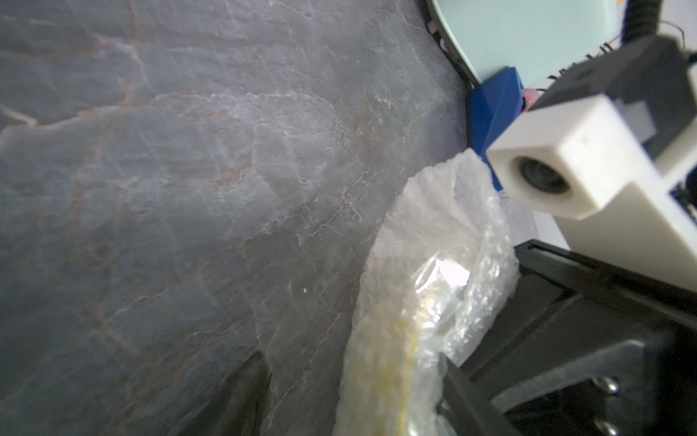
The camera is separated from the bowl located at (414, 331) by 8 cm.
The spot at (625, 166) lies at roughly 7 cm from the camera.
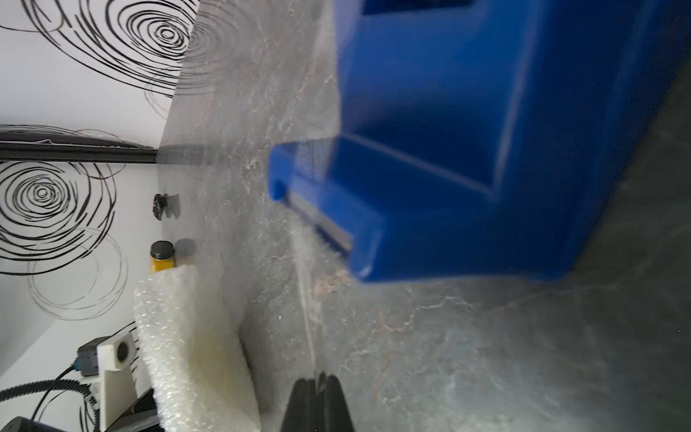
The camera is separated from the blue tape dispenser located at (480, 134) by 6 cm.
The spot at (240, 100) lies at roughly 27 cm from the camera.
